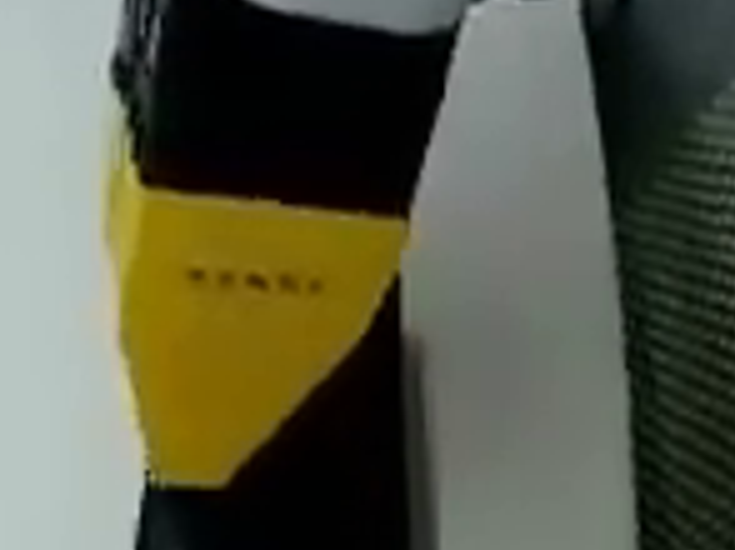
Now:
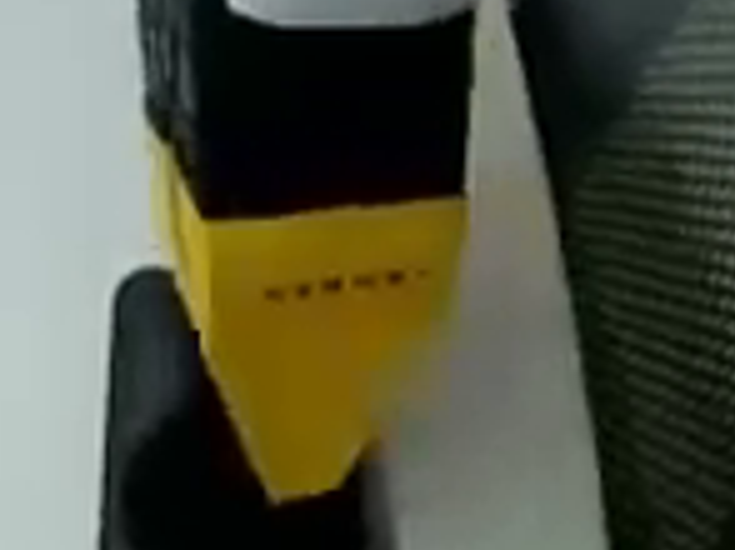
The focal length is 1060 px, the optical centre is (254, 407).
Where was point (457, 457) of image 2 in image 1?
[500, 463]
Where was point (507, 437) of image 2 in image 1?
[550, 448]
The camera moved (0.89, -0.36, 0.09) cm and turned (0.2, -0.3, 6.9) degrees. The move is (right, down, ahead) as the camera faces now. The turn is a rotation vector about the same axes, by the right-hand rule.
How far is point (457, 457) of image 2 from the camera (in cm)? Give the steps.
Match in image 1: (500, 463)
Lens distortion: small
With the camera's turn undone = (500, 463) rotated by (-0.2, 0.3, -6.9) degrees = (511, 436)
Disparity in x = 511 - 457 = 54 px
Pixels from centre = 511 - 254 = 257 px
Depth = (focal length * move right - pixels from centre * move ahead) / disparity = (1060 * 0.89 - 257 * 0.09) / 54 = (943.4 - 23.13) / 54 = 920.27 / 54 = 17.0 cm
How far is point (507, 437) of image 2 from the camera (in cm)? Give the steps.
Match in image 1: (550, 448)
Lens distortion: too large to triangulate
Depth ≈ 16.6 cm
